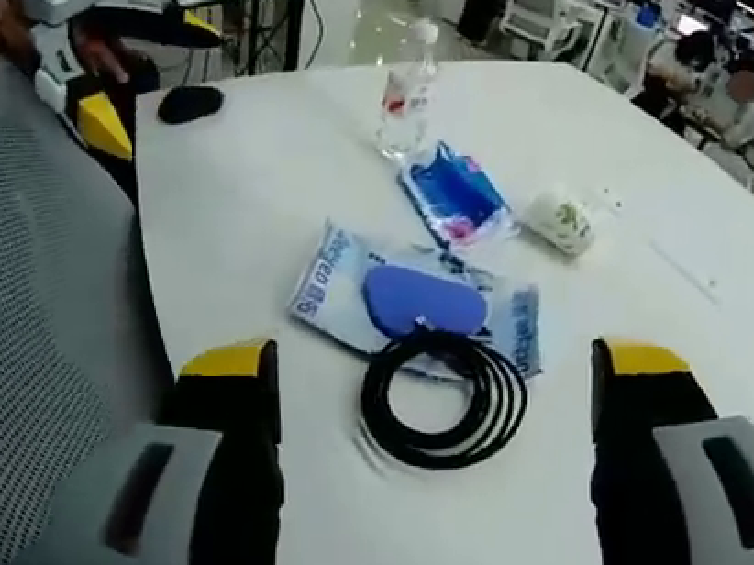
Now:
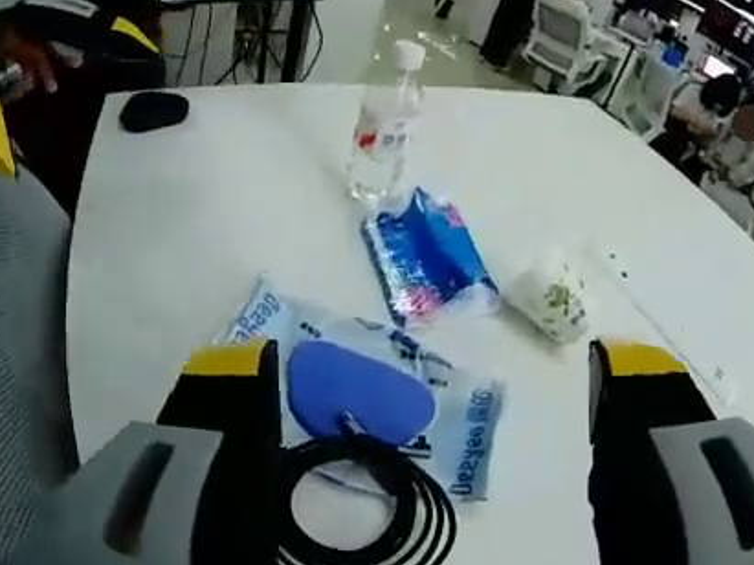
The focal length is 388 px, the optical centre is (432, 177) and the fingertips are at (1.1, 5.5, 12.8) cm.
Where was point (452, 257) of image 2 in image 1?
[477, 194]
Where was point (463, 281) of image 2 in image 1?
[489, 211]
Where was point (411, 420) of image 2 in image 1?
[471, 319]
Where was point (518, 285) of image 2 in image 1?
[532, 212]
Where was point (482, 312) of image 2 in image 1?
[508, 235]
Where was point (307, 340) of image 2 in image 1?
[375, 266]
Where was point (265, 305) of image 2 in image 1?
[338, 241]
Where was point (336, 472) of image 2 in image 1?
[419, 365]
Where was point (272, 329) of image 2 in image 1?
[346, 261]
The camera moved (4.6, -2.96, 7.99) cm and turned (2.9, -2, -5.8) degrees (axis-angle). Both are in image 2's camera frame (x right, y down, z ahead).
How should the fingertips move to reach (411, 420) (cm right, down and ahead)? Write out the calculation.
Match in image 1: (471, 319)
Lens distortion: too large to triangulate
Depth by eye ≈ 23.3 cm
Right of the camera ≈ -1.5 cm
Down from the camera ≈ 17.1 cm
From the fingertips = (right, down, depth) − fingertips = (-1.5, 17.1, 23.3) − (1.1, 5.5, 12.8) = (-2.6, 11.6, 10.5) cm
Between the fingers? no
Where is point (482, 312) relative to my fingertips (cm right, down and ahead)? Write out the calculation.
Match in image 1: (508, 235)
Lens distortion: too large to triangulate
Depth by eye ≈ 35.2 cm
Right of the camera ≈ 4.8 cm
Down from the camera ≈ 12.8 cm
From the fingertips = (right, down, depth) − fingertips = (4.8, 12.8, 35.2) − (1.1, 5.5, 12.8) = (3.7, 7.3, 22.4) cm
Between the fingers? no
